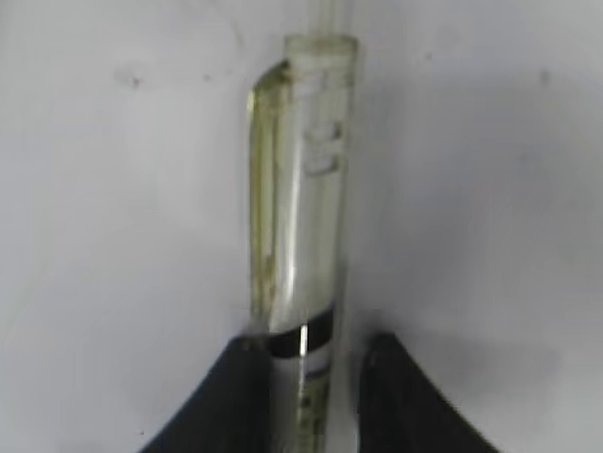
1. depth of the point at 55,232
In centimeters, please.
It's 11.3 cm away.
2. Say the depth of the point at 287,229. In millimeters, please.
Looks like 98 mm.
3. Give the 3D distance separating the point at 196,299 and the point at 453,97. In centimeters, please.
That's roughly 5.6 cm.
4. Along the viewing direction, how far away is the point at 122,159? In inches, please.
About 4.2 in from the camera.
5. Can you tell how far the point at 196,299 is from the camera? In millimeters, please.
I'd estimate 116 mm.
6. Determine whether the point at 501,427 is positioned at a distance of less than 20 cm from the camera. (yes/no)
yes
